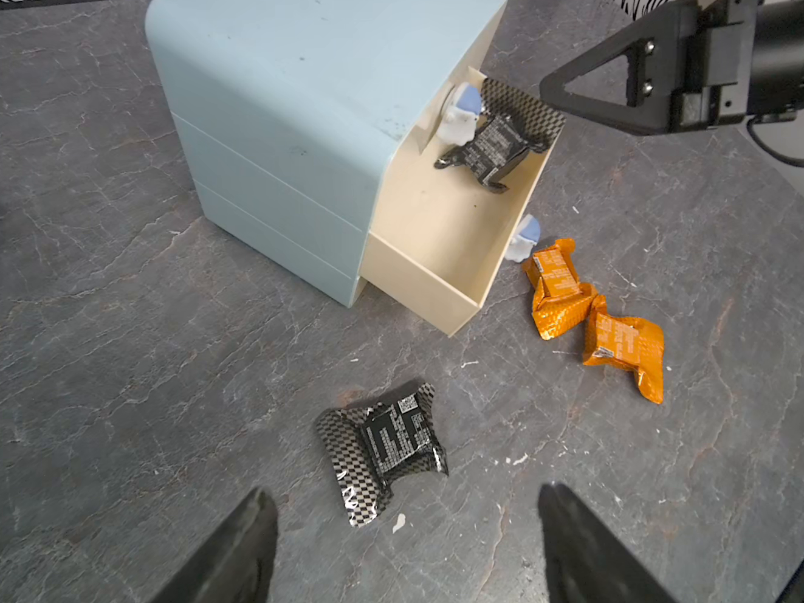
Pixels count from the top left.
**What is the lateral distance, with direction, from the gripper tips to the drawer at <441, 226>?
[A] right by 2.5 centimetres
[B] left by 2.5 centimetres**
[A] right by 2.5 centimetres

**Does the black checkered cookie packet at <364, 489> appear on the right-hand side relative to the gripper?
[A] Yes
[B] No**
[B] No

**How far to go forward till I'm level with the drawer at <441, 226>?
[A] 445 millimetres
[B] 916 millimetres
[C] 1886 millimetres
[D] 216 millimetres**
[D] 216 millimetres

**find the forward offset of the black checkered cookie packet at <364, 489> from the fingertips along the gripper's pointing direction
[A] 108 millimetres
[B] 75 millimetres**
[A] 108 millimetres

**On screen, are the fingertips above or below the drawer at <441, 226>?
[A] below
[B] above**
[A] below

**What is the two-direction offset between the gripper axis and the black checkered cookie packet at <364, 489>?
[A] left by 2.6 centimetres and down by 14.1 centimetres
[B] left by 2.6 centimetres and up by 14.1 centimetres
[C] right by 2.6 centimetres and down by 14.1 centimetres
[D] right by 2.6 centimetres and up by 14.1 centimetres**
[A] left by 2.6 centimetres and down by 14.1 centimetres

